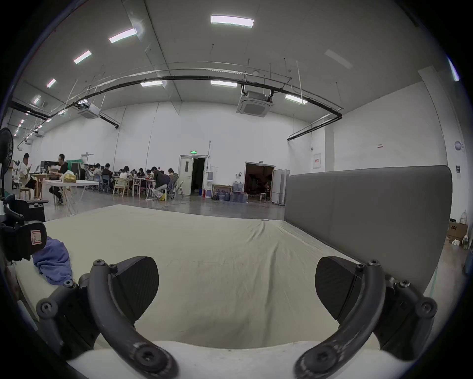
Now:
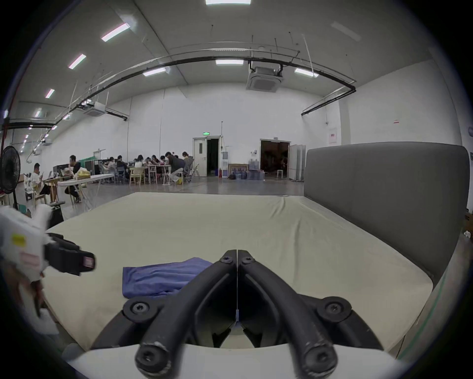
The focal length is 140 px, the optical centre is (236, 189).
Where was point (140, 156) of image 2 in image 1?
[126, 167]
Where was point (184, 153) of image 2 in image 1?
[170, 170]
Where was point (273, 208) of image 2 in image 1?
[253, 231]
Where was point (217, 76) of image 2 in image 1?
[210, 96]
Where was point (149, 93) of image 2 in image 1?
[143, 105]
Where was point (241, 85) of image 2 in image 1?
[232, 107]
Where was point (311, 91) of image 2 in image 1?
[299, 117]
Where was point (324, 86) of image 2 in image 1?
[311, 113]
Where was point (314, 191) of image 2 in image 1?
[294, 215]
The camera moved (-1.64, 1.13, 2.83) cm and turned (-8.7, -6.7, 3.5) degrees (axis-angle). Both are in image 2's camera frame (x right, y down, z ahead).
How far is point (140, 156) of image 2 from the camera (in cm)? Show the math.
In image 1: (126, 167)
Lens distortion: too large to triangulate
Depth by eye ≈ 459.4 cm
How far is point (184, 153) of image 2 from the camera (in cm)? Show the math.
In image 1: (170, 170)
Lens distortion: too large to triangulate
Depth by eye ≈ 564.8 cm
